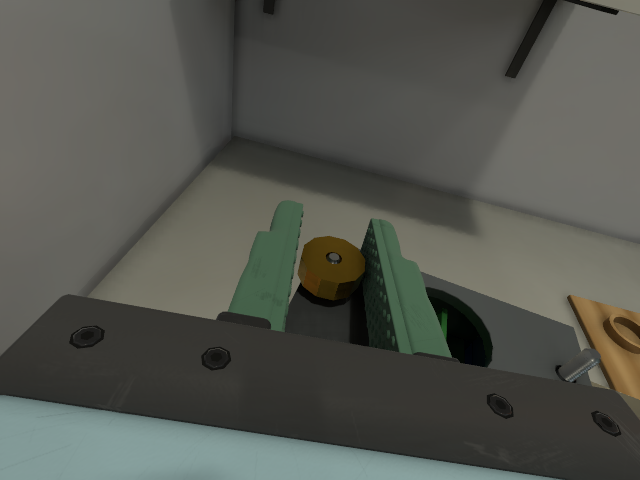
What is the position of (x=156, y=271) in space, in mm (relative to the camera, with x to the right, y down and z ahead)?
(-185, 36, 391)

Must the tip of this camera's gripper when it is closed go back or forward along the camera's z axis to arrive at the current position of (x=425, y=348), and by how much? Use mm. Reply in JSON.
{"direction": "back", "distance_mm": 65}

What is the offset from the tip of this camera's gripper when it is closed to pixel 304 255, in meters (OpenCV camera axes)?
(-0.011, 0.010, -0.018)

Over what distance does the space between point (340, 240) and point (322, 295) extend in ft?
0.084

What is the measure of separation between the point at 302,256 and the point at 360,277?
2.4cm

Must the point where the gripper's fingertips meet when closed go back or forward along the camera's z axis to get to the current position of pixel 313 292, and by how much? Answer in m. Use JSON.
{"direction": "back", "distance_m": 0.019}

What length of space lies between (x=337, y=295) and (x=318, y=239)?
0.082ft

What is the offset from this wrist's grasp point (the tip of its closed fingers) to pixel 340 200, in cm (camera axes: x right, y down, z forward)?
(2.8, -6.0, 41.6)

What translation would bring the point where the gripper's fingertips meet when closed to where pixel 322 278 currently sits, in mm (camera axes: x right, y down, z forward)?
(-4, 18, -25)

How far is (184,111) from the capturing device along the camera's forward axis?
469mm

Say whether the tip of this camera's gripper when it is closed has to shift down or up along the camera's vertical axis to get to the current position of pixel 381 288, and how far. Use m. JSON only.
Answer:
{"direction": "down", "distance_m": 0.020}

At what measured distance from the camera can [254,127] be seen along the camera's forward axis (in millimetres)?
656

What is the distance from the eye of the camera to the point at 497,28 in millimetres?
494

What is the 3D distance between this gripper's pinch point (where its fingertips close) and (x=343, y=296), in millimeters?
32

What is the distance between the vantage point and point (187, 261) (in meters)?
0.411

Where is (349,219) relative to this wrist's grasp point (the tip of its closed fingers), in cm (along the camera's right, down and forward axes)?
(4.0, -2.7, 38.2)

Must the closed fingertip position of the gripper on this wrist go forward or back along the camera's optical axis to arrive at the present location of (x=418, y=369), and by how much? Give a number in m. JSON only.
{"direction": "back", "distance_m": 0.088}

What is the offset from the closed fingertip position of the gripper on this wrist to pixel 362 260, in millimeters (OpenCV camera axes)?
(12, 13, -14)

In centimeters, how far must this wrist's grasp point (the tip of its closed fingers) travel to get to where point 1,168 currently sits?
24.6

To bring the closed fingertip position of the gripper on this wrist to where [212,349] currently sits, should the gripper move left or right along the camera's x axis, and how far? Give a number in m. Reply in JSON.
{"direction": "left", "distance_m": 0.024}
